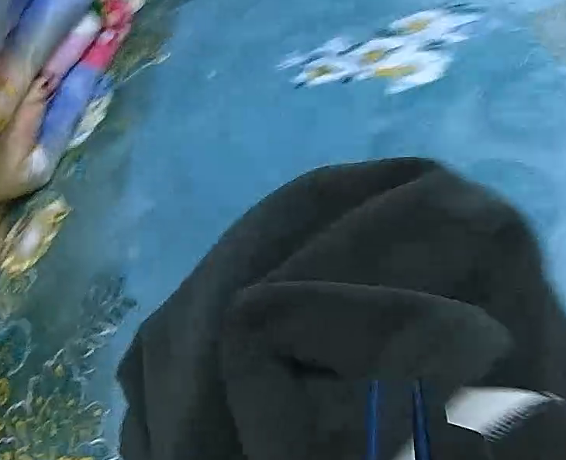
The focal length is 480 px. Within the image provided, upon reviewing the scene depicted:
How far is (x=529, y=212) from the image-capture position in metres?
0.316

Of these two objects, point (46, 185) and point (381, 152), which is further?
point (46, 185)

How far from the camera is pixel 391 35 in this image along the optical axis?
48.9cm

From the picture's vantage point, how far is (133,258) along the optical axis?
43.7 cm

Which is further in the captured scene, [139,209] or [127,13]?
[127,13]

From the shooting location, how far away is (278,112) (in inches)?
18.66

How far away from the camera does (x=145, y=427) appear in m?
0.254

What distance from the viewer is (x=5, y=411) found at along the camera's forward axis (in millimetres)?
401

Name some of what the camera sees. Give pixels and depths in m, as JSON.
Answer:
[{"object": "black garment", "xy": [360, 278], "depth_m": 0.234}, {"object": "bedspread", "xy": [391, 6], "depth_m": 0.525}]

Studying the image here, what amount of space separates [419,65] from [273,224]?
271 millimetres

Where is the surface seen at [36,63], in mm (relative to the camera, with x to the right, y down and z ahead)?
(-308, -200, 498)

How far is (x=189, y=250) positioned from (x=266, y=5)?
1.306 ft

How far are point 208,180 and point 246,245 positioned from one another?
194 millimetres

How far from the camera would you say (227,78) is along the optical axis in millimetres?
543

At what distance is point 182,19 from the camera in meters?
0.693

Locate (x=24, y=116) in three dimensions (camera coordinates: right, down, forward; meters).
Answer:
(-0.320, -0.138, 0.505)

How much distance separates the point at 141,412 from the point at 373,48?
418 millimetres

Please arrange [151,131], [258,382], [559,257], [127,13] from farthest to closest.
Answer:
[127,13] → [151,131] → [559,257] → [258,382]
